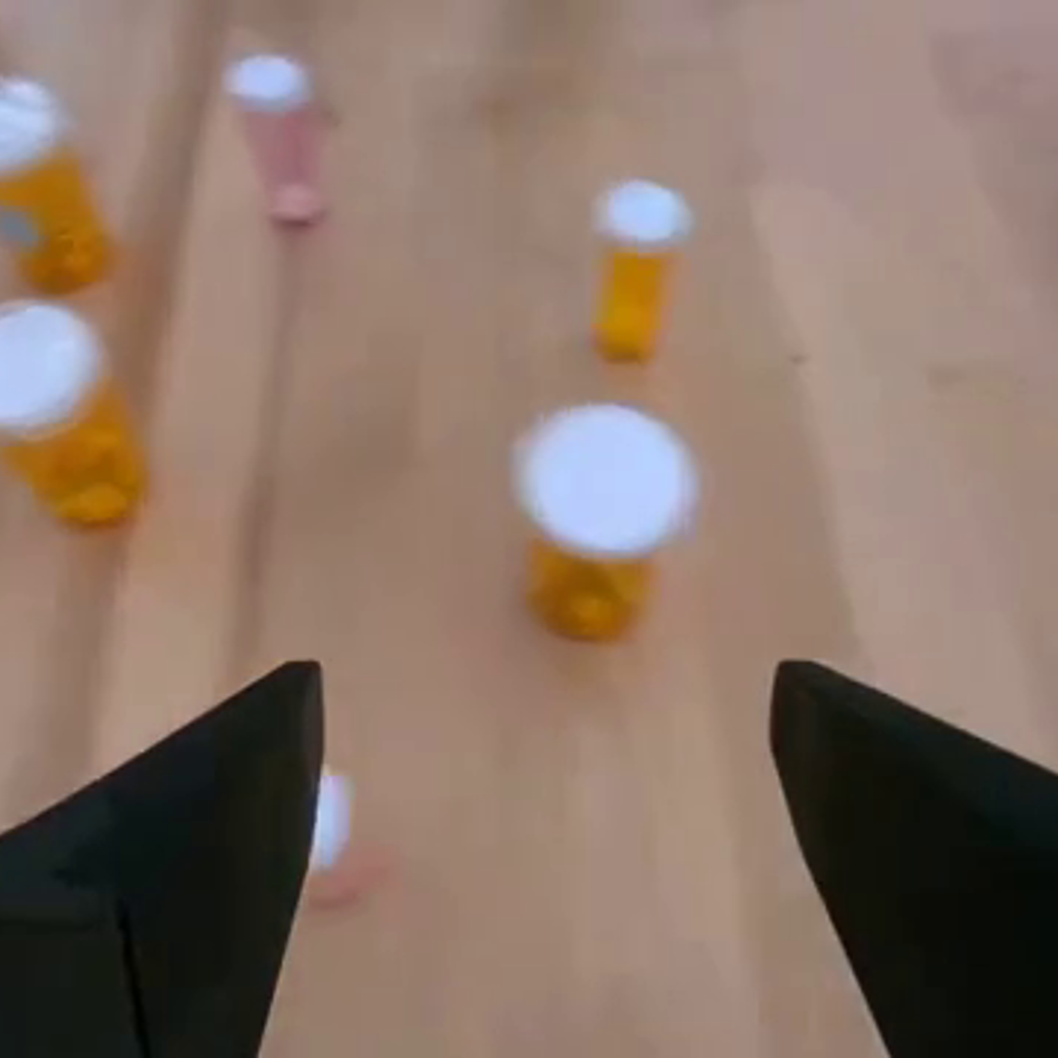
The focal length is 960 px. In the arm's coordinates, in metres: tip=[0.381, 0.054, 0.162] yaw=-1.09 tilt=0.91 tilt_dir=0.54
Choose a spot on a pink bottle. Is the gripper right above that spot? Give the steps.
Pink bottle: pixel (268, 86)
Where the gripper would land: (543, 936)
Gap right in the picture ≈ -0.087 m
Gap up in the picture ≈ 0.280 m
Picture right, in the arm's axes = (cos(yaw), sin(yaw)) = (cos(-1.09), sin(-1.09)) = (0.462, -0.887)
Picture up, in the arm's axes = (-sin(yaw), cos(yaw)) = (0.887, 0.462)
Move = gap right * picture right + gap up * picture up = -0.087 * (0.462, -0.887) + 0.280 * (0.887, 0.462) = (0.208, 0.207) m
New position = tip + move = (0.381, 0.054) + (0.208, 0.207) = (0.589, 0.261) m
Distance to move = sqrt(0.208^2 + 0.207^2) = 0.293 m
Lined up (within 0.02 m)? 0.293 >= 0.02, so no
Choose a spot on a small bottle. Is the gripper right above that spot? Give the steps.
Small bottle: pixel (642, 210)
Where the gripper would land: (543, 936)
Gap right in the picture ≈ 0.041 m
Gap up in the picture ≈ 0.206 m
Picture right, in the arm's axes = (cos(yaw), sin(yaw)) = (cos(-1.09), sin(-1.09)) = (0.462, -0.887)
Picture up, in the arm's axes = (-sin(yaw), cos(yaw)) = (0.887, 0.462)
Move = gap right * picture right + gap up * picture up = 0.041 * (0.462, -0.887) + 0.206 * (0.887, 0.462) = (0.202, 0.059) m
New position = tip + move = (0.381, 0.054) + (0.202, 0.059) = (0.583, 0.113) m
Distance to move = sqrt(0.202^2 + 0.059^2) = 0.210 m
Lined up (within 0.02 m)? 0.210 >= 0.02, so no
